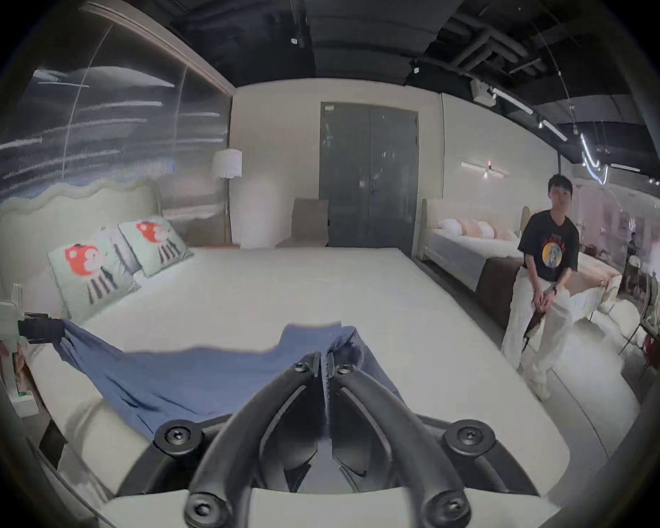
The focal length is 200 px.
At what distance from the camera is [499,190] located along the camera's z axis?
2.593 meters

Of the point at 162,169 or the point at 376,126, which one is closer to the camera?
the point at 162,169

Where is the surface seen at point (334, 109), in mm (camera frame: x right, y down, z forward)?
(62, -2199, 2354)

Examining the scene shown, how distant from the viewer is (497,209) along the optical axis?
2692 millimetres

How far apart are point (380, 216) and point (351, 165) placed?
0.843 metres

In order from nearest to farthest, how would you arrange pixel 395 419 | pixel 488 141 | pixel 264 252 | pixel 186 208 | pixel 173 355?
pixel 395 419 < pixel 173 355 < pixel 264 252 < pixel 186 208 < pixel 488 141

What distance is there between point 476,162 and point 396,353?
139.97 inches

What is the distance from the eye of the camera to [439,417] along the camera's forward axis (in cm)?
27.1

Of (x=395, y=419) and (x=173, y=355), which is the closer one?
(x=395, y=419)

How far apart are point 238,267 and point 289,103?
2683mm

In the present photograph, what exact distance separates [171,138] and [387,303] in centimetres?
231.4

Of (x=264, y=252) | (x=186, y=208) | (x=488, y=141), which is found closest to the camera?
(x=264, y=252)

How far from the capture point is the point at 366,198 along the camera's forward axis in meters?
2.774

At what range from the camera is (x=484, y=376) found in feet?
1.113

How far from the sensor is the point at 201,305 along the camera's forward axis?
62.6cm

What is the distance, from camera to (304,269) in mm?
1003

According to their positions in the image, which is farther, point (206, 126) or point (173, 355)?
point (206, 126)

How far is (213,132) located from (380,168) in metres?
2.374

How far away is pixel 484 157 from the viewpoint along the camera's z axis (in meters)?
2.440

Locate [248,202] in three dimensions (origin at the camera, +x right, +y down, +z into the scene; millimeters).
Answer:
(-1208, -913, 2764)

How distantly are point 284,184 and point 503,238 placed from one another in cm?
330.4

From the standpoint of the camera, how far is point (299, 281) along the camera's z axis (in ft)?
2.796

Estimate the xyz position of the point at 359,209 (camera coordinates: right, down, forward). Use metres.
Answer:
(0.425, -0.786, 2.824)
